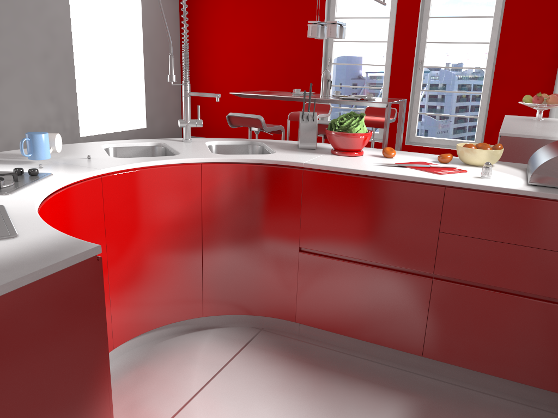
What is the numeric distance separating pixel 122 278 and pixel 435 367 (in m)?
1.41

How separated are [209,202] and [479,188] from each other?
1.14m

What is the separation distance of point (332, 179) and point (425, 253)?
1.61 ft

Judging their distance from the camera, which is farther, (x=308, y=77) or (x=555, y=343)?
(x=308, y=77)

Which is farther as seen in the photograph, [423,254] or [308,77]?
[308,77]

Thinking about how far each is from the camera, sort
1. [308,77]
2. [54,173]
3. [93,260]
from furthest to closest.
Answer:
[308,77] → [54,173] → [93,260]

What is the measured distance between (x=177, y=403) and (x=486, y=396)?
4.13 ft

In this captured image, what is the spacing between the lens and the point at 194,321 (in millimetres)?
2402

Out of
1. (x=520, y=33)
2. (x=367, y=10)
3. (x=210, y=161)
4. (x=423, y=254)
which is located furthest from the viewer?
(x=367, y=10)

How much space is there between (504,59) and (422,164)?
4687 millimetres

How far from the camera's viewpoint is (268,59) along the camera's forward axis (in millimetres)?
7312

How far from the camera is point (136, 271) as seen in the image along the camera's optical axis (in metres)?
2.09

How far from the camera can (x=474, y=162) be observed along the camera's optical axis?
2.16 meters

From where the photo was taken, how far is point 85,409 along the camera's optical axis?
1125 millimetres

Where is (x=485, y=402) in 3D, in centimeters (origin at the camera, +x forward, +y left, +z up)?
(196, -84, -79)

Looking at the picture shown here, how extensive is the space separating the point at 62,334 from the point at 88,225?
2.81 ft

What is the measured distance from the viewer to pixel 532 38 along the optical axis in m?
5.79

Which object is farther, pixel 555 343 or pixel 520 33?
pixel 520 33

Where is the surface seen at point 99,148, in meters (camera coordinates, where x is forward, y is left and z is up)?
(2.27, 0.84, 0.28)

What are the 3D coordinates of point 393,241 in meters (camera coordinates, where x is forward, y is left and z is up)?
(2.03, -0.48, -0.14)

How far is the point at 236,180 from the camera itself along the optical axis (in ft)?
7.21

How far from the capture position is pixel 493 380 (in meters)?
2.04

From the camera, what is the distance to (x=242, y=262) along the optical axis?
2.31 m
